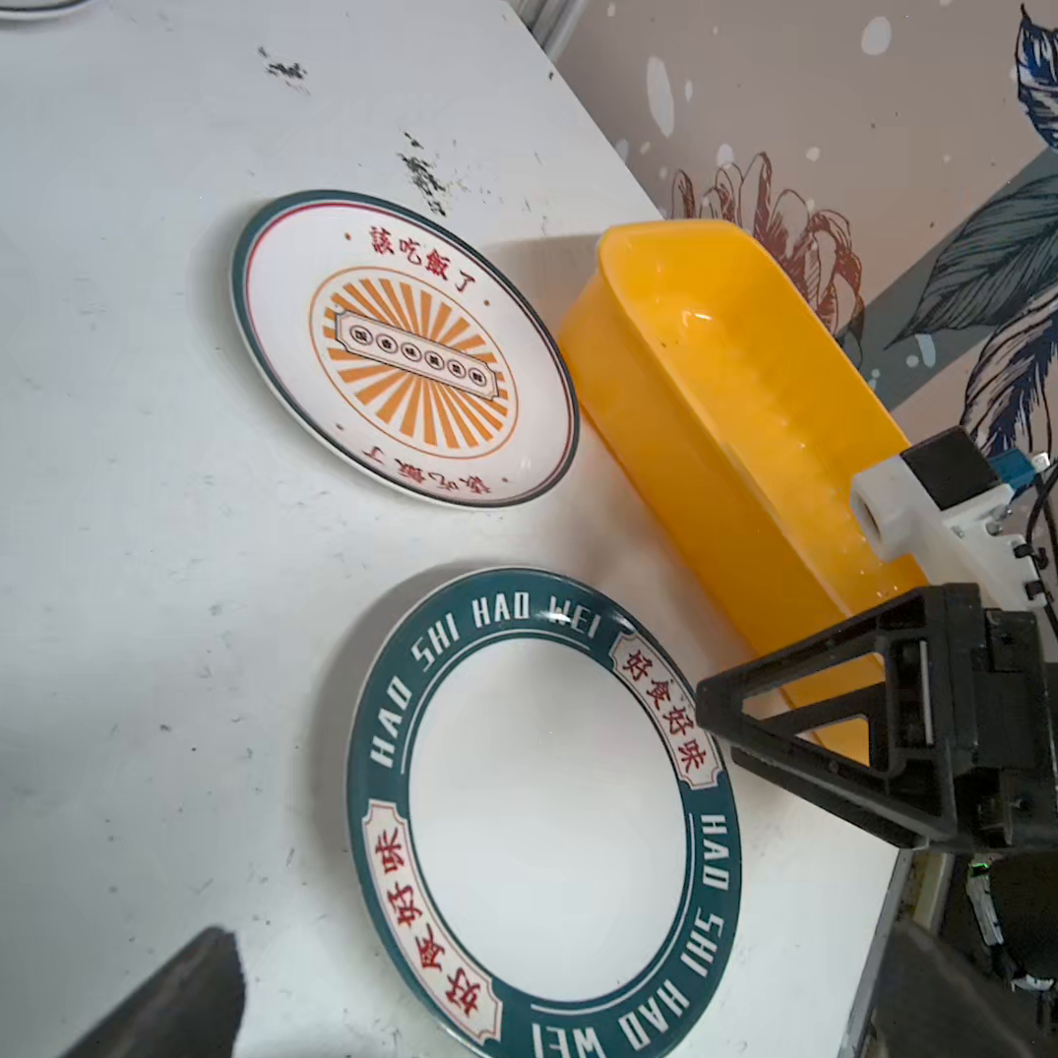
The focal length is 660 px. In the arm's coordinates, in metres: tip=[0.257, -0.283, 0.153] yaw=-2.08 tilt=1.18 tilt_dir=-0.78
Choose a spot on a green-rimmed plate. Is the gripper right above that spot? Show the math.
Green-rimmed plate: at (538, 789)
Going straight down, the gripper lands at: (277, 1032)
Offset right in the picture ≈ 0.086 m
Offset up in the picture ≈ 0.081 m
Picture right, in the arm's axes = (cos(yaw), sin(yaw)) = (cos(-2.08), sin(-2.08)) = (-0.487, -0.873)
Picture up, in the arm's axes = (-sin(yaw), cos(yaw)) = (0.873, -0.487)
Move = offset right × picture right + offset up × picture up = 0.086 × (-0.487, -0.873) + 0.081 × (0.873, -0.487) = (0.029, -0.115) m
Target = tip + move = (0.257, -0.283) + (0.029, -0.115) = (0.286, -0.398) m
Length of the move = √(0.029² + (-0.115)²) = 0.119 m
Lined up (within 0.02 m)? 0.119 ≥ 0.02, so no
